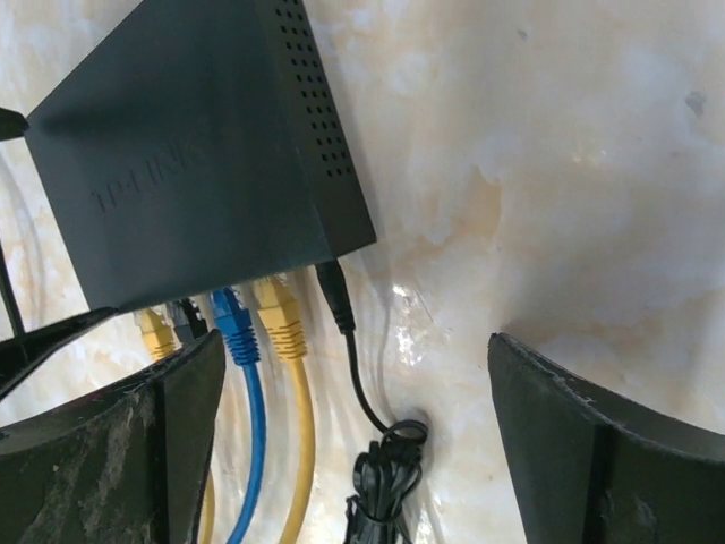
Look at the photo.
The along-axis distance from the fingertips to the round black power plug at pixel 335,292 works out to 19 millimetres.
